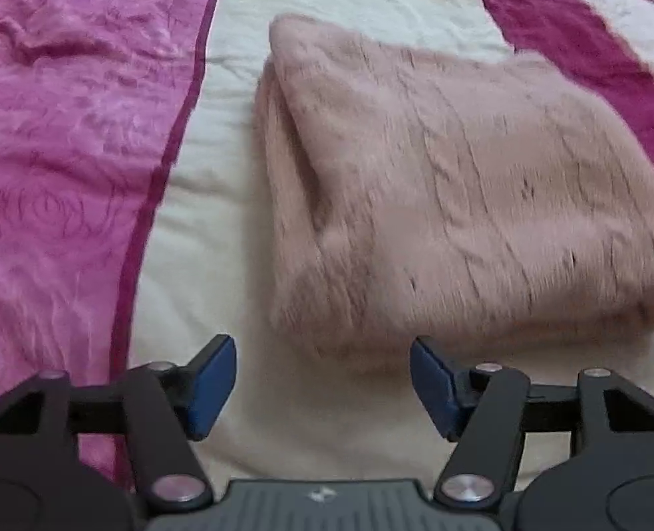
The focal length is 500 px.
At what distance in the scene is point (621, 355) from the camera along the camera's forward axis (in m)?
0.234

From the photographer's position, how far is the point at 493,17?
469mm

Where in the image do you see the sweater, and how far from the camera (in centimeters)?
(449, 195), 21.5 centimeters

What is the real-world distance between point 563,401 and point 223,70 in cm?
31.8

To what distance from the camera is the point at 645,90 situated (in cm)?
42.8

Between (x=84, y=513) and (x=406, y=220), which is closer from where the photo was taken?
(x=84, y=513)

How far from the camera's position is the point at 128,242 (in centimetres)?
21.8

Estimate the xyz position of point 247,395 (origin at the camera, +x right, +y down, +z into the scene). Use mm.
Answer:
(-33, 55, 201)

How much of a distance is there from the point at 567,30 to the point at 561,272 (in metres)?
0.430

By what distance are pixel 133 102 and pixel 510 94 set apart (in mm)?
242

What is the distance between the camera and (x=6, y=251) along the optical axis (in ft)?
0.666

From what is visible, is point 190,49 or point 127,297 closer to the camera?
point 127,297

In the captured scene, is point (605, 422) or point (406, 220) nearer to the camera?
point (605, 422)

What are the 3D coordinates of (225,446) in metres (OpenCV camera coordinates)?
(-0.041, 0.075, 0.191)

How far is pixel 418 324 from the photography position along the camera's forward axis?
17.3 cm

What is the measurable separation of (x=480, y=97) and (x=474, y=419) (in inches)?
9.41

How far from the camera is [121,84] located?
0.311 metres

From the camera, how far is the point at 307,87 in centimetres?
21.8
